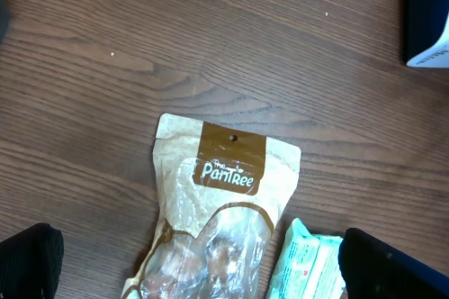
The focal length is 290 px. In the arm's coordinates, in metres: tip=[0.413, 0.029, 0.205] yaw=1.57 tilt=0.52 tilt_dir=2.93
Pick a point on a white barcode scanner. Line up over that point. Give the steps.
White barcode scanner: at (444, 45)
Where the gripper would land: (173, 182)
Error right in the image ≈ 0.262 m
Error up in the image ≈ 0.136 m
Image right, in the arm's axes = (cos(yaw), sin(yaw)) = (cos(1.57), sin(1.57)) = (0.001, 1.000)
Image up, in the arm's axes = (-sin(yaw), cos(yaw)) = (-1.000, 0.001)
Move = error right · image right + error up · image up = 0.262 · (0.001, 1.000) + 0.136 · (-1.000, 0.001) = (-0.136, 0.262) m
Goal = tip + move = (0.413, 0.029) + (-0.136, 0.262) = (0.277, 0.291) m
Length of the move = √((-0.136)² + 0.262²) = 0.295 m
Already lined up (within 0.02 m)? 0.295 ≥ 0.02, so no
